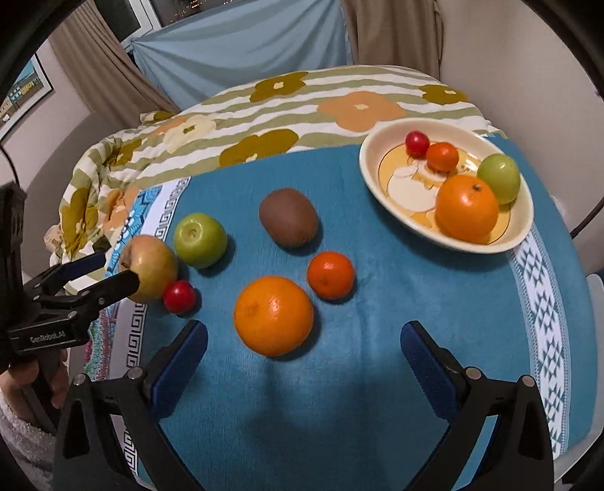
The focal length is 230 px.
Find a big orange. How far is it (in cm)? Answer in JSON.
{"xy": [273, 316], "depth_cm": 14.5}
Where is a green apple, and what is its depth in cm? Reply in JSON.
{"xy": [200, 237], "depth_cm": 19.5}
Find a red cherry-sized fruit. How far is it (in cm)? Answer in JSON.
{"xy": [179, 295], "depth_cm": 19.3}
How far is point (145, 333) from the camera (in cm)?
20.6
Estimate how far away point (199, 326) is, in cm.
10.0
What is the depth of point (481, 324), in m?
0.146
